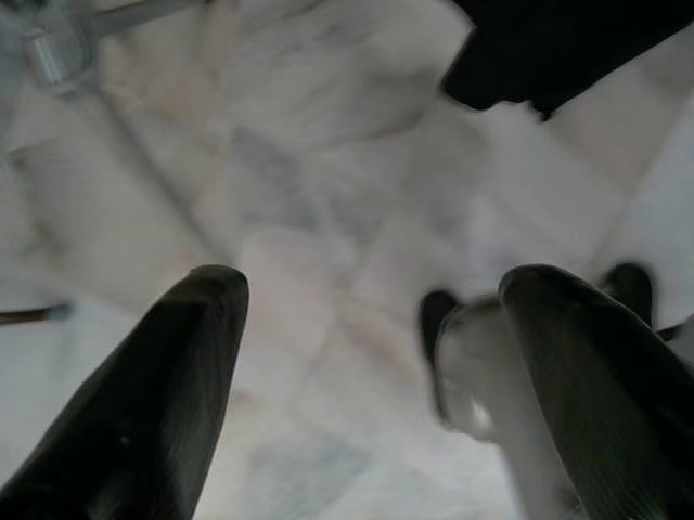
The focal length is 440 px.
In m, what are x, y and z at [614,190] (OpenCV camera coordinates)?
(0.360, -0.098, 0.598)

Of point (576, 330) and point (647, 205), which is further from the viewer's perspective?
point (647, 205)

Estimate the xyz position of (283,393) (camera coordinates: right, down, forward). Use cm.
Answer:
(-9.9, 19.4, 64.8)

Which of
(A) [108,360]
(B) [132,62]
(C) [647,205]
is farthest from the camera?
(B) [132,62]

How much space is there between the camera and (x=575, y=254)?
0.604 m

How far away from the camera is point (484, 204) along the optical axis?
0.614 m

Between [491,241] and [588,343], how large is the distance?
1.864 ft

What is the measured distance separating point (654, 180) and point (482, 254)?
251mm

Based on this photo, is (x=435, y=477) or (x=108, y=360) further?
(x=435, y=477)

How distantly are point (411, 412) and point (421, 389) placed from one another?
36 mm

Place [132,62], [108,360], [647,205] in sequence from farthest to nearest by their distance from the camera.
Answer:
[132,62]
[647,205]
[108,360]

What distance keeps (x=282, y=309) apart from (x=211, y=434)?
0.574 meters

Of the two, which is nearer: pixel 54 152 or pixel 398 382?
pixel 398 382

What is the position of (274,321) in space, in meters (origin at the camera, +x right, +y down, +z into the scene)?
(-0.111, 0.088, 0.648)

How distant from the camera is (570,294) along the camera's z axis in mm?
81

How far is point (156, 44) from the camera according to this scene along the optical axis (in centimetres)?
71.9

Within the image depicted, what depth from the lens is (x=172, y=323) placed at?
0.225 ft

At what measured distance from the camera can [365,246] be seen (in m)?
0.632

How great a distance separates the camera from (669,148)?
590 mm

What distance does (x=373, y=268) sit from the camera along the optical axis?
632 millimetres

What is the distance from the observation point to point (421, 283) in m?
0.624

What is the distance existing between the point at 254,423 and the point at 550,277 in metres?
0.638

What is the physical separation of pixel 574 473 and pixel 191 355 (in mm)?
67
